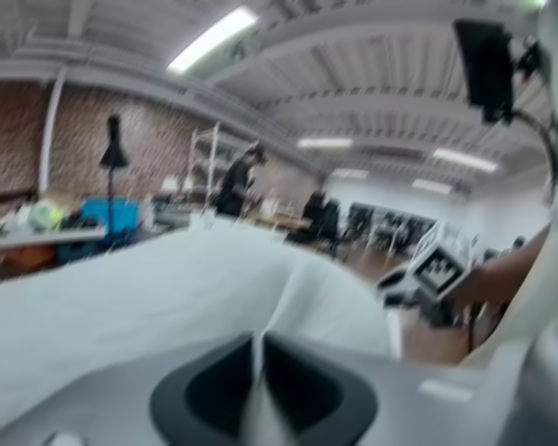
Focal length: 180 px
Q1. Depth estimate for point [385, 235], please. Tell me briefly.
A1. Depth: 5.49m.

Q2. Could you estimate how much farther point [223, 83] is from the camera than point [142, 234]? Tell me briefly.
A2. Point [223, 83] is 1.93m farther back.

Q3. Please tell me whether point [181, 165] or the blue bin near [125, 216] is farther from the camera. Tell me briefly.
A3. Point [181, 165] is farther.

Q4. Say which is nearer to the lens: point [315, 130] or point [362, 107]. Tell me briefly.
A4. Point [362, 107] is closer to the camera.

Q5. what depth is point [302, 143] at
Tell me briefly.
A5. 4.23m from the camera.

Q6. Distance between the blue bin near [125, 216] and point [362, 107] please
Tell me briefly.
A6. My estimate is 3.44m.

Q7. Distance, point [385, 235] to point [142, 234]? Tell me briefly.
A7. Just about 6.29m.

